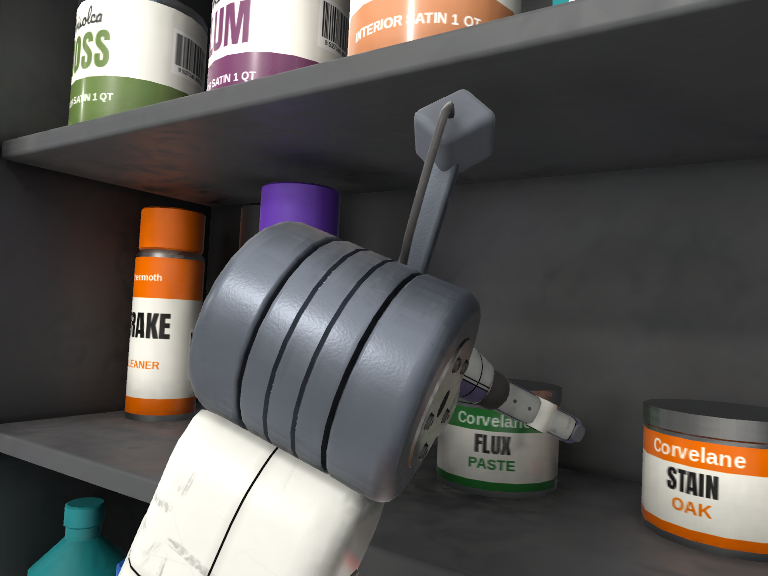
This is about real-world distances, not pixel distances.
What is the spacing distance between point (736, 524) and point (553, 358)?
0.192 metres

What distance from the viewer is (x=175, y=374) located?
563 millimetres

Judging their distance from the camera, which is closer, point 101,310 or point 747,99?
point 747,99

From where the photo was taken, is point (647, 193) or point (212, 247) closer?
point (647, 193)

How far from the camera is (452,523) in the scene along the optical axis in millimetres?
318

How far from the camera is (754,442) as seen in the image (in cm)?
28.8

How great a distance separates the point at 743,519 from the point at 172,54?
1.673 ft

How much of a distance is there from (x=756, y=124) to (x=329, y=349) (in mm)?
303

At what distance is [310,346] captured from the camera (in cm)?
16.0

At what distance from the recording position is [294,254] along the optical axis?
0.174 metres

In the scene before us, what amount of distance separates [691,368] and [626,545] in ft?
0.538

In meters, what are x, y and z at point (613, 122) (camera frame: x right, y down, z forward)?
(0.131, -0.094, 0.344)

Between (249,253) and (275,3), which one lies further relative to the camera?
(275,3)

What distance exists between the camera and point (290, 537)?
160 millimetres

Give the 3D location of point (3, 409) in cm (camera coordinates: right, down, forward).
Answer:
(-32.6, 10.4, 51.6)

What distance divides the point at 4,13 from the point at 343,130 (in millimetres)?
349

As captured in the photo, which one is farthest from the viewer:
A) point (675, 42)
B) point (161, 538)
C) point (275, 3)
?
point (275, 3)

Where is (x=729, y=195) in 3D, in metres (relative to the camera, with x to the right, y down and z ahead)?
(0.234, -0.063, 0.409)

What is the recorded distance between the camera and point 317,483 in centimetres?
16.6

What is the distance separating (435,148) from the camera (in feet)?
0.718

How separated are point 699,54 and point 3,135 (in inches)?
20.69

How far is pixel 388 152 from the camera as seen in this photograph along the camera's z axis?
430 millimetres

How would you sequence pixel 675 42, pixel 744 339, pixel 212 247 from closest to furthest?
pixel 675 42, pixel 744 339, pixel 212 247
